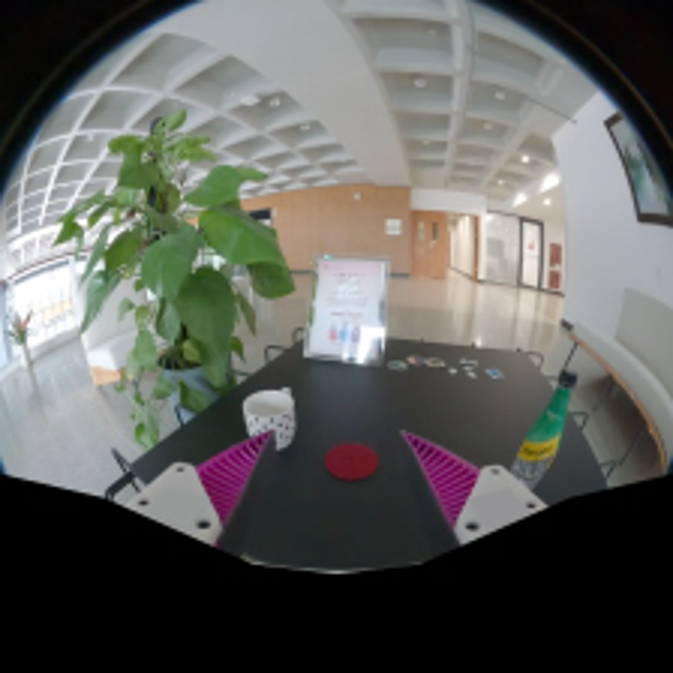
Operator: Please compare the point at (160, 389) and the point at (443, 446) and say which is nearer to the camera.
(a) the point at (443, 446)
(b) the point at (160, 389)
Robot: (a)
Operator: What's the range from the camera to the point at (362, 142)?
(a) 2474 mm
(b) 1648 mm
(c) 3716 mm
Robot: (c)
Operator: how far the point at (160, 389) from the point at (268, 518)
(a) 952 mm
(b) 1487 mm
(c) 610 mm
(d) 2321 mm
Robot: (c)
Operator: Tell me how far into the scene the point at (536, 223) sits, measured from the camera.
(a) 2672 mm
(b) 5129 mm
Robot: (b)
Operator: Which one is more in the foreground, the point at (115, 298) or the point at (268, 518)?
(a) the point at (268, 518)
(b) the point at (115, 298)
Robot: (a)
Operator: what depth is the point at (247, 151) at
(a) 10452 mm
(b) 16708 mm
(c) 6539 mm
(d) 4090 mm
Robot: (d)
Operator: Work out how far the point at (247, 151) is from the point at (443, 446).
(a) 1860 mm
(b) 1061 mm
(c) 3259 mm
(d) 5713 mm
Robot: (d)
